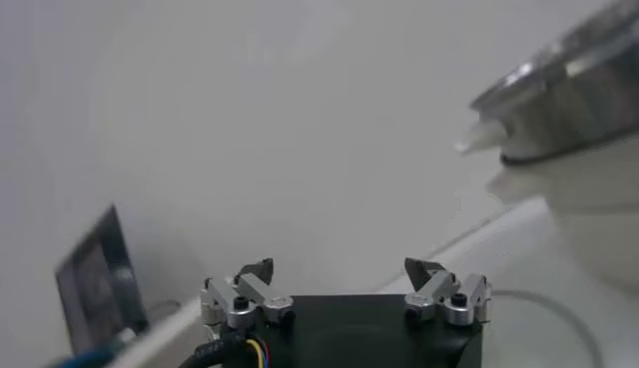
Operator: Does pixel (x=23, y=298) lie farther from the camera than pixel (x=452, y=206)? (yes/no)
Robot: yes
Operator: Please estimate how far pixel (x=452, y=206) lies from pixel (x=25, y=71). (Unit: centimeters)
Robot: 104.8
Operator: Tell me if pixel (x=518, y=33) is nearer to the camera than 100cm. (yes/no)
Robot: yes
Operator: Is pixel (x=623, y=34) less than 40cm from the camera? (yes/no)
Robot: yes
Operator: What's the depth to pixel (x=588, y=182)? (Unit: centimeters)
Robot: 25.9
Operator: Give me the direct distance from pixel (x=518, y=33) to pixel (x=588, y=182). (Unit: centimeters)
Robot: 45.4
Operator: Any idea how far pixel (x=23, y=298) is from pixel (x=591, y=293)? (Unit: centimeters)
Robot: 123.4
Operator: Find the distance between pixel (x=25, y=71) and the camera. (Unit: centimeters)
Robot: 79.8
